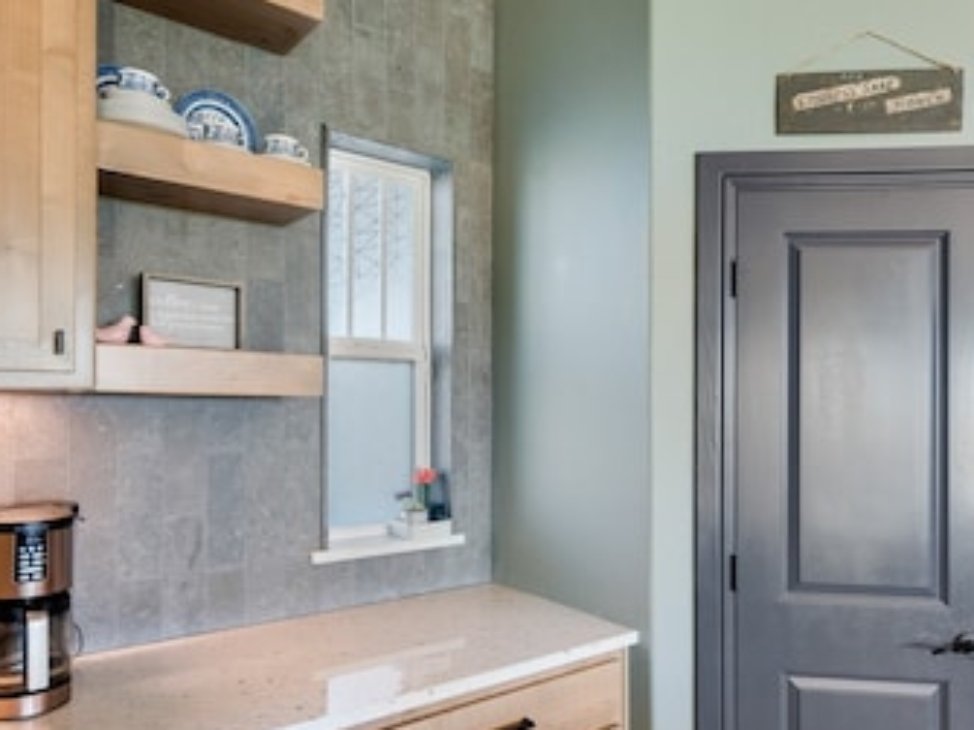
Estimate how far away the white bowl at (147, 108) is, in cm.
169.3
